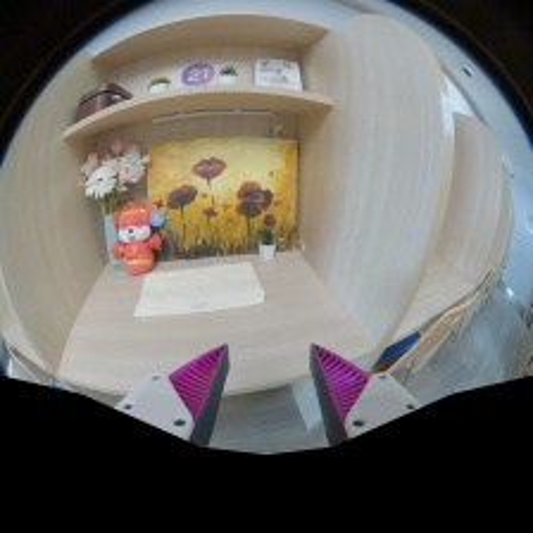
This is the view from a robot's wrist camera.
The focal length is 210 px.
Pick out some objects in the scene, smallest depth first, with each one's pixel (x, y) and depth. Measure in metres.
- pink and white flowers: [122, 165], 0.428 m
- blue vase: [113, 236], 0.519 m
- red plush toy: [136, 246], 0.534 m
- cream cloth: [224, 286], 0.539 m
- poppy flower painting: [217, 193], 0.612 m
- small potted plant: [265, 234], 0.668 m
- wooden chair: [396, 350], 0.805 m

